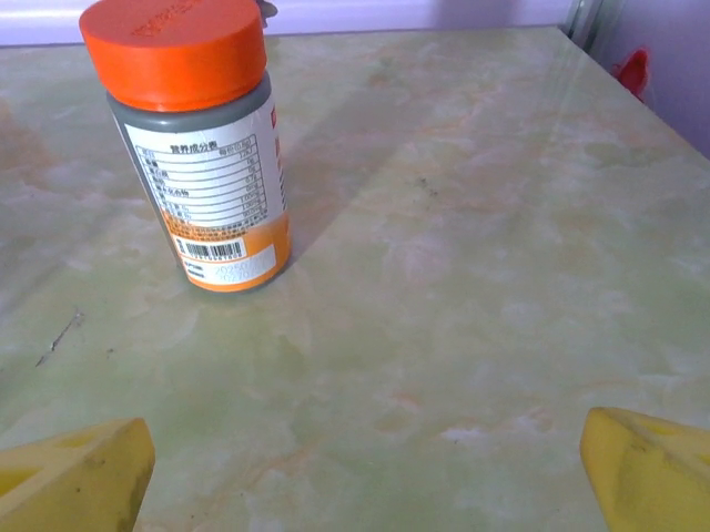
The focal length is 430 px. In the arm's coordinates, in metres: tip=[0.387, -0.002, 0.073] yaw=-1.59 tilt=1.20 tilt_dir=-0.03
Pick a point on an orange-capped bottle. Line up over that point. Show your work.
Orange-capped bottle: at (181, 63)
Where the gripper would land: (362, 512)
Offset right in the picture ≈ -0.051 m
Offset up in the picture ≈ 0.084 m
Picture right, in the arm's axes = (cos(yaw), sin(yaw)) = (cos(-1.59), sin(-1.59)) = (-0.019, -1.000)
Picture up, in the arm's axes = (-sin(yaw), cos(yaw)) = (1.000, -0.019)
Move = offset right · picture right + offset up · picture up = -0.051 · (-0.019, -1.000) + 0.084 · (1.000, -0.019) = (0.085, 0.049) m
Goal = tip + move = (0.387, -0.002) + (0.085, 0.049) = (0.472, 0.047) m
Length of the move = √(0.085² + 0.049²) = 0.098 m
Lined up already (within 0.02 m)? 0.098 ≥ 0.02, so no
